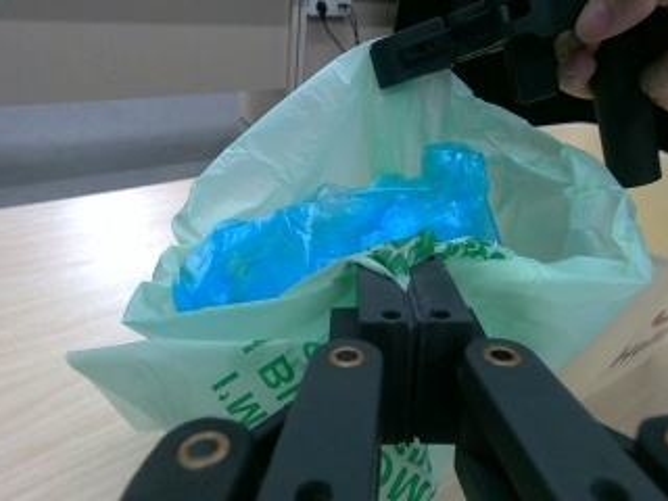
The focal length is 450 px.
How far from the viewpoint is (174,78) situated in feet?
5.137

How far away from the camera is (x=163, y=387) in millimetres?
130

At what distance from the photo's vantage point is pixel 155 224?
0.438 m

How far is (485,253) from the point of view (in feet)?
0.391

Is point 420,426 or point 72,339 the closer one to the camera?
point 420,426

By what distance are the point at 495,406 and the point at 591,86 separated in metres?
0.219

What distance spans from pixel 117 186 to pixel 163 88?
38.9 centimetres

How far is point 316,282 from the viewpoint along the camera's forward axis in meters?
0.117

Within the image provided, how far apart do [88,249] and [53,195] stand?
140.4 centimetres

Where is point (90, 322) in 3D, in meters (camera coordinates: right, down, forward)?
(-0.174, 0.052, 0.334)

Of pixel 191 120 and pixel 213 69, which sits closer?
pixel 213 69

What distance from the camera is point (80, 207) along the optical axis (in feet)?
1.472

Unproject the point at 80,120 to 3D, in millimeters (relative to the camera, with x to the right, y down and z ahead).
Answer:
(-1141, -589, 2099)

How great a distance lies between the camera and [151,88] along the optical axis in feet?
5.095

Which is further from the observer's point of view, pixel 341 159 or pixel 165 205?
pixel 165 205

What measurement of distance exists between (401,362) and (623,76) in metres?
0.207

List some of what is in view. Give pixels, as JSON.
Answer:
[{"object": "printed green film", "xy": [261, 343]}]

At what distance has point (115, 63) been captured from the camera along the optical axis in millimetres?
1461
